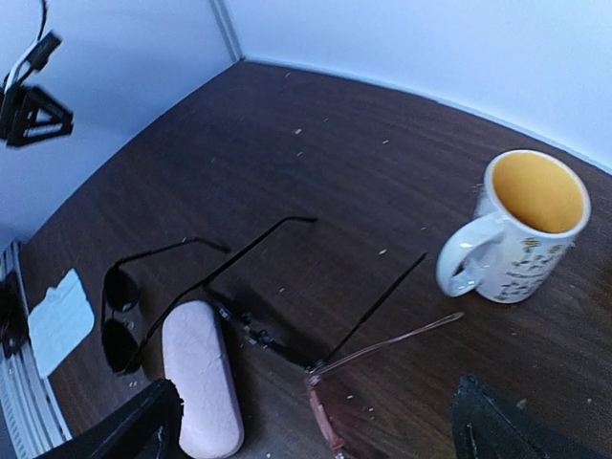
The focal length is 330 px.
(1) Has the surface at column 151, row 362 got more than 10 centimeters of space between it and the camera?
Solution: Yes.
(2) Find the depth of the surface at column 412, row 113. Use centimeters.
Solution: 46.5 centimeters.
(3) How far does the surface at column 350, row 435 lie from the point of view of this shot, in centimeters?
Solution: 23.4 centimeters.
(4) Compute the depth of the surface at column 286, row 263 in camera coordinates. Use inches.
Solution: 13.8 inches.
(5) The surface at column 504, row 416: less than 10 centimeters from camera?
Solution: Yes.
